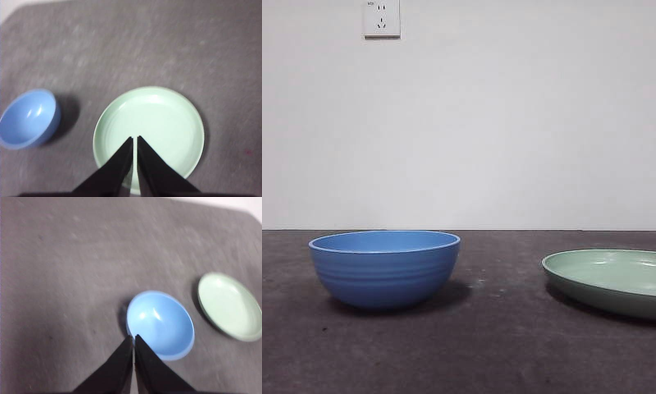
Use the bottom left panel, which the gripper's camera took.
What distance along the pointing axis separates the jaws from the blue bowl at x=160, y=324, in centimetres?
24.6 centimetres
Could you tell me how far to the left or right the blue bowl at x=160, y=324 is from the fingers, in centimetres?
5.6 centimetres right
